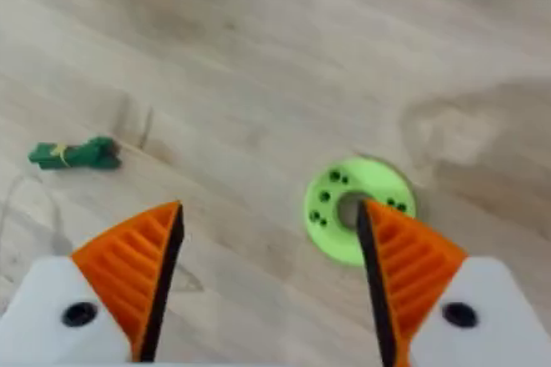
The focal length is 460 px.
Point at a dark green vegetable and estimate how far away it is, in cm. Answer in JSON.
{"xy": [76, 156], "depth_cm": 45.9}
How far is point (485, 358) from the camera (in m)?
0.10
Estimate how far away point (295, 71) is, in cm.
39.6
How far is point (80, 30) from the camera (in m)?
0.48
